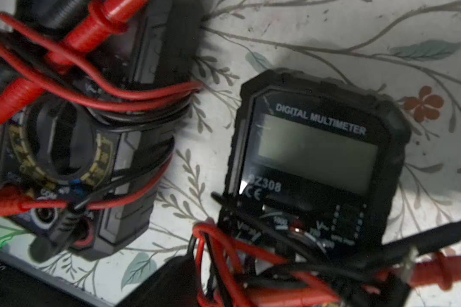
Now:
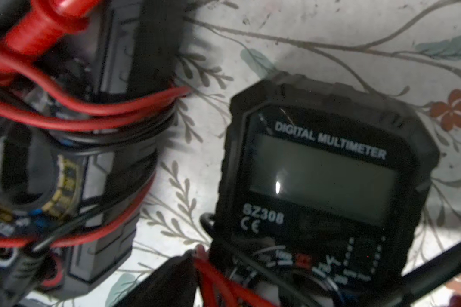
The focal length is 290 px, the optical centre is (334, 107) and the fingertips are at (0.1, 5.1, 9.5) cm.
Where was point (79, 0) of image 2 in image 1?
[124, 9]
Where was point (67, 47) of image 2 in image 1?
[110, 47]
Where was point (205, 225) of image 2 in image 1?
[215, 196]
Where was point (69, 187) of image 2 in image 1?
[104, 160]
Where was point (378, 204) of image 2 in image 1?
[360, 174]
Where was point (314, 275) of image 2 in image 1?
[305, 239]
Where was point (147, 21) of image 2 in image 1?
[172, 27]
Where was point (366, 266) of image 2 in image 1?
[351, 231]
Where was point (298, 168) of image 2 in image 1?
[294, 143]
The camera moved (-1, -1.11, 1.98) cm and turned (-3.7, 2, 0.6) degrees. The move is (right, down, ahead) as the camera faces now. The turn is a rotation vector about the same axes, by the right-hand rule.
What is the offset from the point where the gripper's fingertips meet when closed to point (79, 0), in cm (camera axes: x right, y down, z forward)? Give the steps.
Match in image 1: (124, 9)
Lens distortion: small
Without the rotation = (124, 9) rotated by (3.7, -2, -0.6) degrees = (101, -13)
Parallax in x = 101 - 79 = 22 px
Pixels from centre = 101 - 334 = -233 px
Depth = (focal length * move right - pixels from centre * move ahead) / parallax = (290 * (-1) - (-233) * 1.98) / 22 = (-290 - (-461.34)) / 22 = 171.34 / 22 = 7.8 cm
Right of the camera: about -6.8 cm
Down from the camera: about -2.7 cm
Offset = (right, down, depth) - fingertips = (-6.8, -2.7, 7.8) - (0.1, 5.1, 9.5) = (-6.9, -7.8, -1.7) cm
Between the fingers? no
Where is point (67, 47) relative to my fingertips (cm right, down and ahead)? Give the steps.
Match in image 1: (110, 47)
Lens distortion: small
Without the rotation = (110, 47) rotated by (3.7, -2, -0.6) degrees = (89, 28)
Parallax in x = 89 - 67 = 22 px
Pixels from centre = 89 - 334 = -245 px
Depth = (focal length * move right - pixels from centre * move ahead) / parallax = (290 * (-1) - (-245) * 1.98) / 22 = (-290 - (-485.1)) / 22 = 195.1 / 22 = 8.9 cm
Right of the camera = (x - centre x) * depth / focal length = (67 - 334) * 8.9 / 290 = -8.2 cm
Down from the camera = (y - centre y) * depth / focal length = (47 - 107) * 8.9 / 290 = -1.8 cm
Offset = (right, down, depth) - fingertips = (-8.2, -1.8, 8.9) - (0.1, 5.1, 9.5) = (-8.3, -6.9, -0.6) cm
Between the fingers? no
